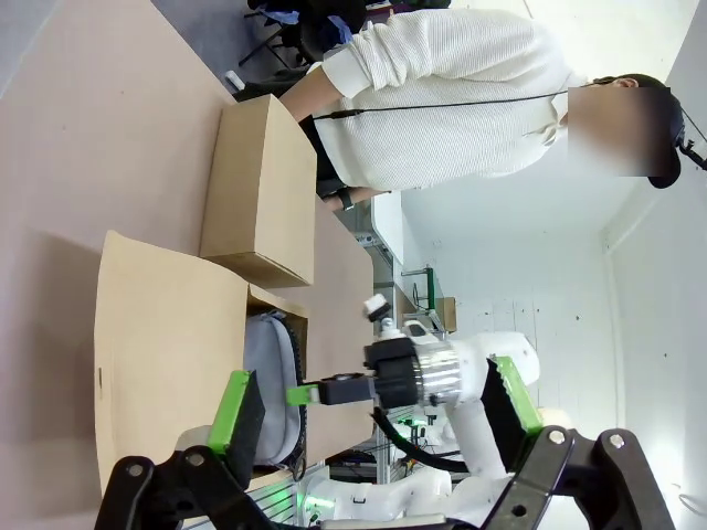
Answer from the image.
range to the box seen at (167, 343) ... 31.5cm.
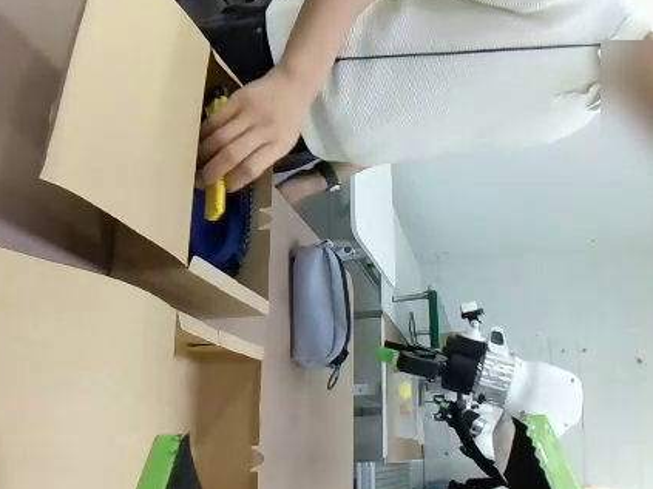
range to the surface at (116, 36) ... 37.1cm.
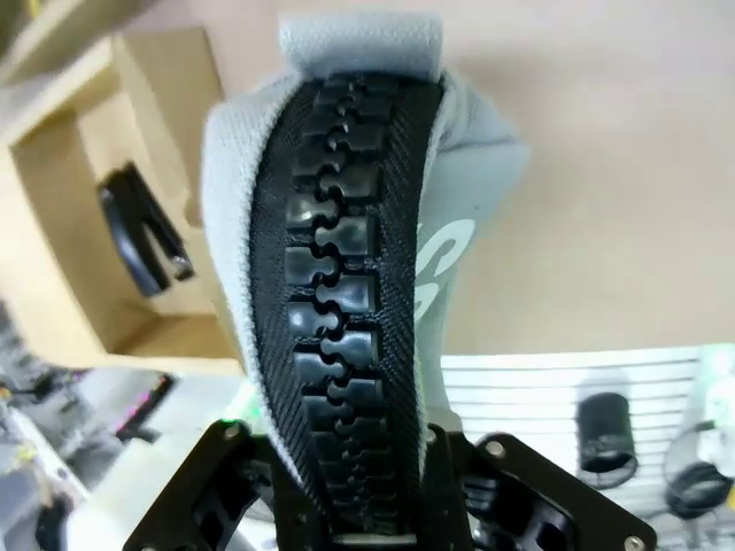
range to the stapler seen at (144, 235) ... 31.9cm.
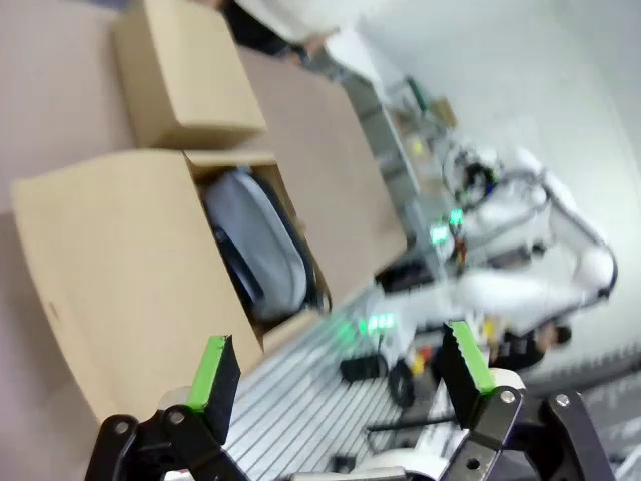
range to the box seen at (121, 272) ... 27.9cm.
